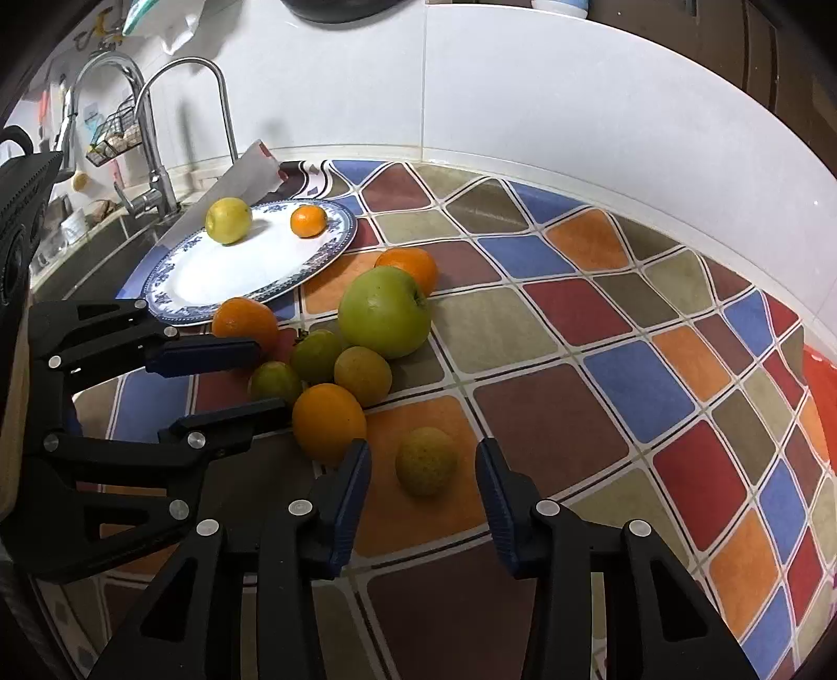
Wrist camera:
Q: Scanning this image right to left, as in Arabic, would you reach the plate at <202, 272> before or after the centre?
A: After.
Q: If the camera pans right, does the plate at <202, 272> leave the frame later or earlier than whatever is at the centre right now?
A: Earlier.
